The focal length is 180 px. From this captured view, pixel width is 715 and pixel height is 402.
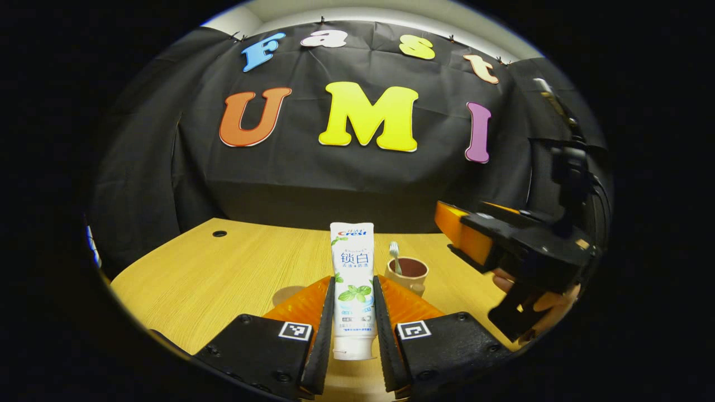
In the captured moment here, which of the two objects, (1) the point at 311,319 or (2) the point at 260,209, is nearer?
(1) the point at 311,319

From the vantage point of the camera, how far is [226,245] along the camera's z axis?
403 millimetres

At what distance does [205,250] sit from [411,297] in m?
0.51

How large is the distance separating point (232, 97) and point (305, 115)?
0.36 m

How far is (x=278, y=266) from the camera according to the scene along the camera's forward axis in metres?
0.37

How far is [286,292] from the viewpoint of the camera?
0.934 feet

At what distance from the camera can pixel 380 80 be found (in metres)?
0.51

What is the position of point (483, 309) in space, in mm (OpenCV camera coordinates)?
(271, 248, 233)

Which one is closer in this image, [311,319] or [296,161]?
[311,319]

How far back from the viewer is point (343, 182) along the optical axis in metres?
0.58

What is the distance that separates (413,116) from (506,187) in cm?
52.7

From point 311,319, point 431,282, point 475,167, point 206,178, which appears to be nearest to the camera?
point 311,319

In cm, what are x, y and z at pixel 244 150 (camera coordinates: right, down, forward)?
(-39.0, -21.9, 52.7)

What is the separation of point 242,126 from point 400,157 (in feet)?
1.96

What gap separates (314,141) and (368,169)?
21.2cm

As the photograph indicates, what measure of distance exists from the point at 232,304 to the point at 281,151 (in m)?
0.53

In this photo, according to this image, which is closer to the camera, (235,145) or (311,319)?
(311,319)

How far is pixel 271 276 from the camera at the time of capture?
1.073ft

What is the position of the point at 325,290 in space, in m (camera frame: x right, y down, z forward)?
(-0.020, 0.073, 0.117)

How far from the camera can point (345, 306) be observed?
107 millimetres

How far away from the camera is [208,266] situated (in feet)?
0.96

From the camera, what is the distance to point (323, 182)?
580 mm

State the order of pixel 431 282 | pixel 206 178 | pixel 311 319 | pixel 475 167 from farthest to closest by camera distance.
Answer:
pixel 475 167 → pixel 206 178 → pixel 431 282 → pixel 311 319
